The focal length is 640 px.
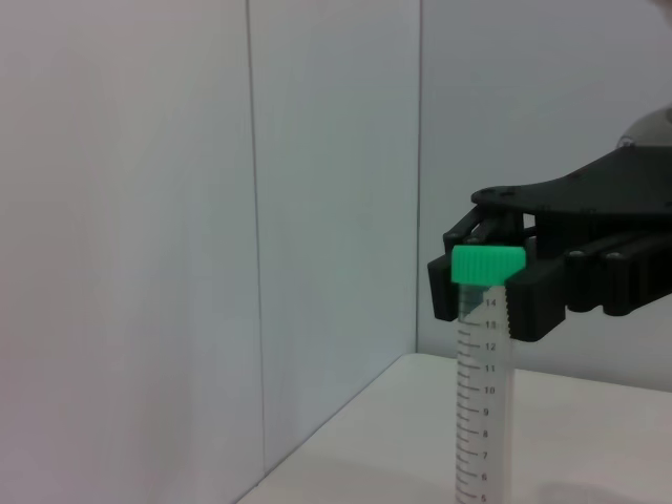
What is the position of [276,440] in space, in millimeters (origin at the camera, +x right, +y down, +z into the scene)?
(-49, 173, 598)

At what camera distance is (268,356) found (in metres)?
0.566

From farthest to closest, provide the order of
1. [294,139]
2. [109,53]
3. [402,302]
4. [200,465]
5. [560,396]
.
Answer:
1. [402,302]
2. [560,396]
3. [294,139]
4. [200,465]
5. [109,53]

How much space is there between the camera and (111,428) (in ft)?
1.350

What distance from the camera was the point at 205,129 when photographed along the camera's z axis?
45.9 cm

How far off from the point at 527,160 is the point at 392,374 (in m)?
0.315

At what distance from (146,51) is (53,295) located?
0.526 feet

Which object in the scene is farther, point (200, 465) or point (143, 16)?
point (200, 465)

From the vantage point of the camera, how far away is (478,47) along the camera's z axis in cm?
77.7

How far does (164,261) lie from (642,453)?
1.627 feet

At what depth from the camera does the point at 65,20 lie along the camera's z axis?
13.70 inches

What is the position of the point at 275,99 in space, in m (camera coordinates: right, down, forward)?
(-0.044, -0.130, 0.534)

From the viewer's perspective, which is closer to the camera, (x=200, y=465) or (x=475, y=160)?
(x=200, y=465)

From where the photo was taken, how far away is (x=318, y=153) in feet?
1.991

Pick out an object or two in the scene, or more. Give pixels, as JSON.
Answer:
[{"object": "capped tube", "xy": [483, 379]}]

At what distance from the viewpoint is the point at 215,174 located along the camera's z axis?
1.556ft

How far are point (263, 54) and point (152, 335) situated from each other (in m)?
0.237

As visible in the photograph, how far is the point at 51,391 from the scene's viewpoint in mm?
367
